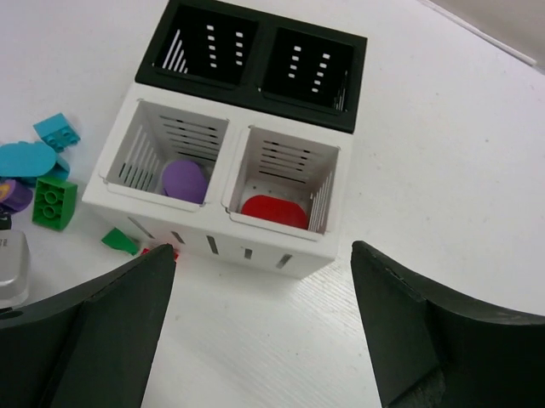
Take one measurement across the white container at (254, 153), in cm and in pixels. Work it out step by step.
Real span ≈ 18.5 cm
Edges: (101, 154), (340, 211)
Span in pixels = √((340 − 101)² + (211 − 154)²) = 246 px
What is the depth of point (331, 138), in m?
0.28
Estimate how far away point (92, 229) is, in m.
0.36
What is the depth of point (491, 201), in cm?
42.2
